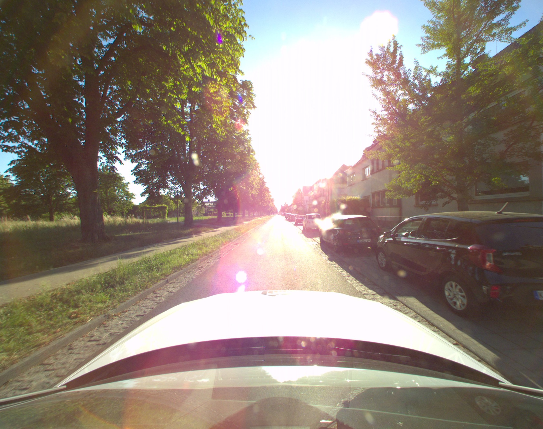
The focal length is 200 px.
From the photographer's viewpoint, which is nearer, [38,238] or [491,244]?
[491,244]

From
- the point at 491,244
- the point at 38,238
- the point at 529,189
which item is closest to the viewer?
the point at 491,244

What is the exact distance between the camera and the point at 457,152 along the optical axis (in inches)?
298

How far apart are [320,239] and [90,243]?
34.7 ft

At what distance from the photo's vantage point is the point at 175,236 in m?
13.1

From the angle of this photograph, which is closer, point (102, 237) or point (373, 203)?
point (102, 237)

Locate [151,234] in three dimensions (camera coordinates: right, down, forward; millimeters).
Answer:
(-7840, 1335, 12905)

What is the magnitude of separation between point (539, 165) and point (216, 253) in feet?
41.6

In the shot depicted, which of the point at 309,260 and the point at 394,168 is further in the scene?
the point at 394,168

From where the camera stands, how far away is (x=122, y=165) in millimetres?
10289

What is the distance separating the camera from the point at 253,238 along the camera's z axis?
13.5 m

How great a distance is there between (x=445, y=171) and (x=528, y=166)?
96.0 inches

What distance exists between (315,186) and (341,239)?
4922 cm

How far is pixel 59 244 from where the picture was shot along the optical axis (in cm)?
834

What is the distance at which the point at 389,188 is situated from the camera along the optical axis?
10918 mm

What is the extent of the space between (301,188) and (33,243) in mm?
74212

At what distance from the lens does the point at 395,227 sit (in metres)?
4.78

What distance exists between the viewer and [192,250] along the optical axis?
7.94 m

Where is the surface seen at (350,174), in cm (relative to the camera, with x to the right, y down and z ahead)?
(978, -496, 2646)

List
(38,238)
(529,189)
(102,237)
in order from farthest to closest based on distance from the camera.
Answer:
(38,238)
(102,237)
(529,189)

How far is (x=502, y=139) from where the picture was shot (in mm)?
6434

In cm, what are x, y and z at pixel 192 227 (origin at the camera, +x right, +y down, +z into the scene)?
(-762, 130, 1860)

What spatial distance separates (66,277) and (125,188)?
150ft
